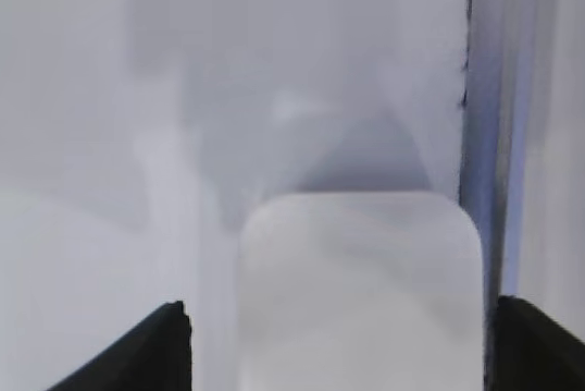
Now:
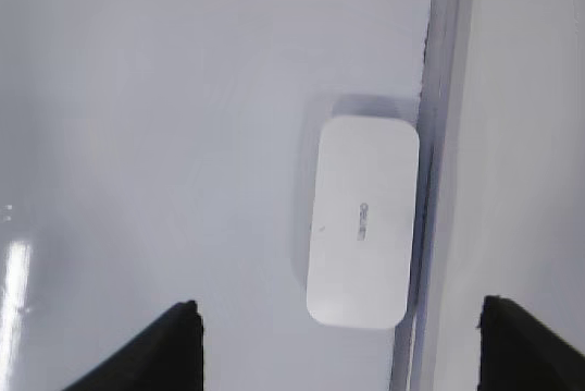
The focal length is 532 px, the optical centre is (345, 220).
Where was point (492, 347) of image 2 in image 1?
on the gripper
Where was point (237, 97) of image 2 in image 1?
[55, 148]
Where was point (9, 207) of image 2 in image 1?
out of view
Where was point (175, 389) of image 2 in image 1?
on the gripper
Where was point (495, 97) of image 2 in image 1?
out of view
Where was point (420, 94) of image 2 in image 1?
[453, 106]
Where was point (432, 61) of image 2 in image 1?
[475, 31]
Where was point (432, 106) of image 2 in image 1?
[481, 131]
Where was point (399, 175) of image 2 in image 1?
[436, 327]
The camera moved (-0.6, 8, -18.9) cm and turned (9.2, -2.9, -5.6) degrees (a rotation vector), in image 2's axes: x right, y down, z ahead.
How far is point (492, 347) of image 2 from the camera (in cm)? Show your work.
In image 1: it moves with the camera, so can't triangulate
Depth by eye ≈ 11.1 cm
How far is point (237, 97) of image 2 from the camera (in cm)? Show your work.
In image 1: (55, 148)
Lens distortion: small
Without the rotation = (55, 148) rotated by (-9.2, 2.9, 5.6) degrees = (96, 209)
Parallax in x = 96 - 237 = -141 px
Pixels from centre = 96 - 345 = -249 px
Depth = (focal length * move right - pixels from centre * move ahead) / parallax = (532 * (-0.6) - (-249) * (-18.9)) / (-141) = (-319.2 - 4706.1) / (-141) = -5025.3 / (-141) = 35.6 cm
